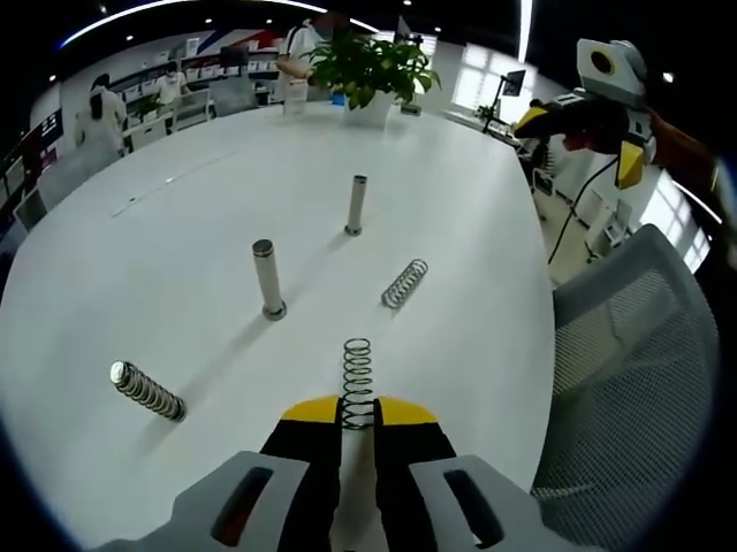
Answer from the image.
Input: Is the spring at (358, 381) in excess of 6 centimetres from the lens?
Output: Yes.
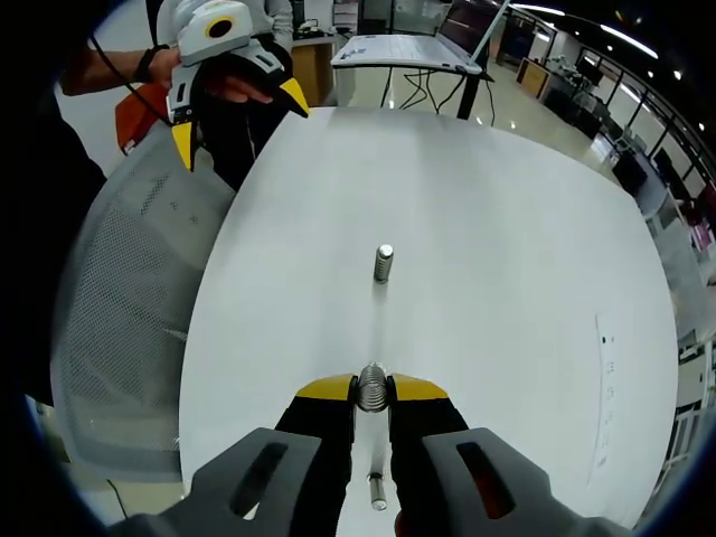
Input: Is point (508, 405) in excess of 30 centimetres from the lens?
Output: No.
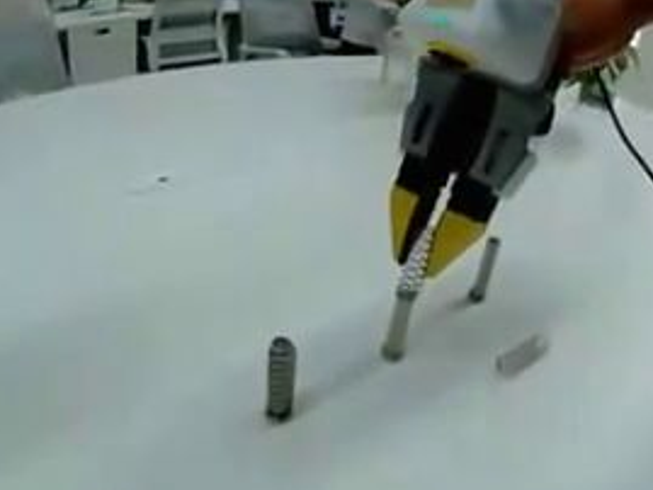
Input: Is the loose spring at (520, 355) in excess of 77 centimetres from the lens?
Output: No.
